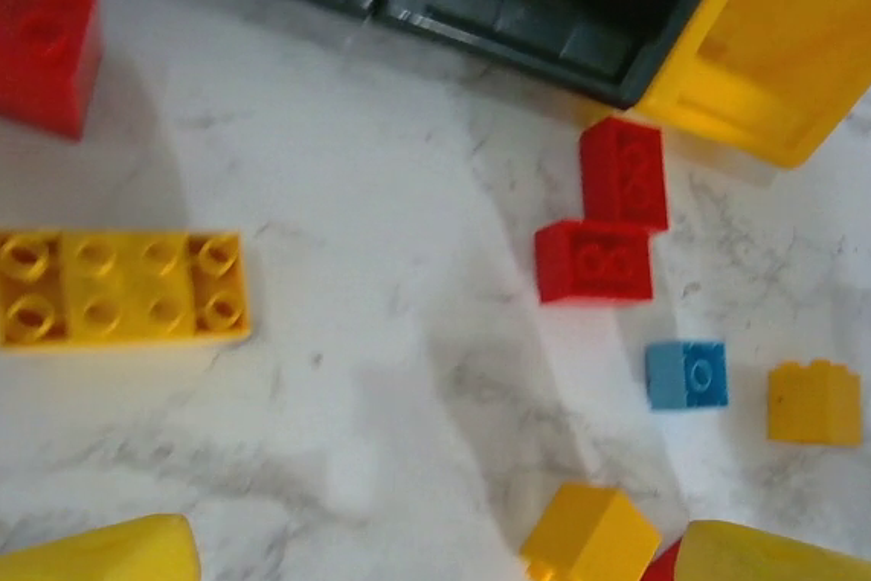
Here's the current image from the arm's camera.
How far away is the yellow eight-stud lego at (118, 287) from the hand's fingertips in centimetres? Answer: 12.1 centimetres
